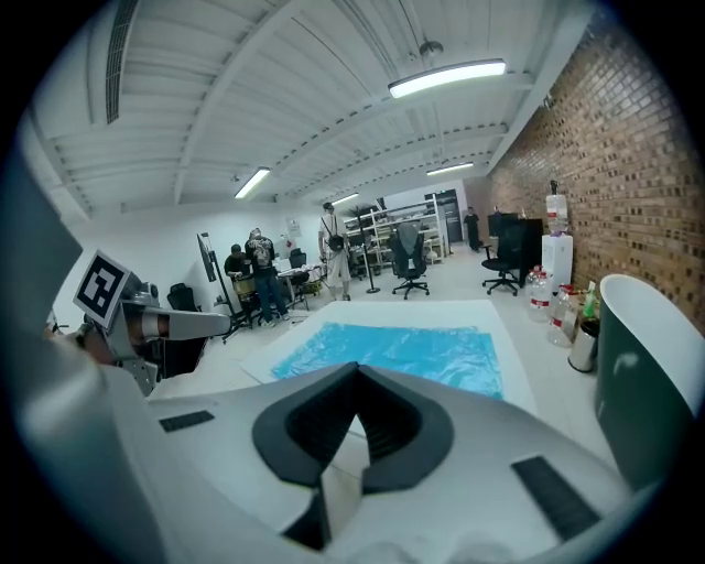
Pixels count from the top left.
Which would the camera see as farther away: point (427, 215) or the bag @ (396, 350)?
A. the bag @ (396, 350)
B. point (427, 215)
B
